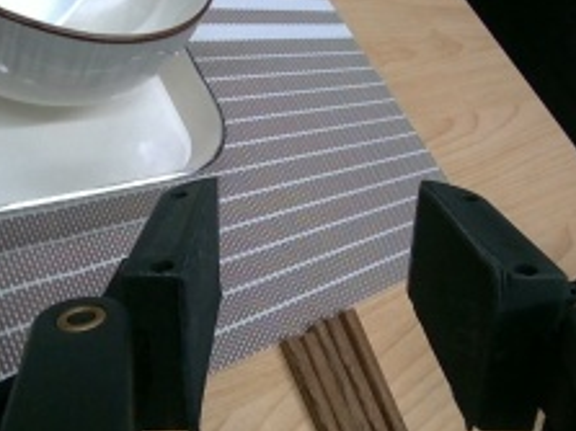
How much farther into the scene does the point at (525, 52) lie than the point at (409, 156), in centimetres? 89.2 centimetres
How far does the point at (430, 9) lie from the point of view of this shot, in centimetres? 43.8 centimetres
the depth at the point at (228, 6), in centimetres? 30.6 centimetres
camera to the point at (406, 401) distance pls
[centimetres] 23.7 centimetres
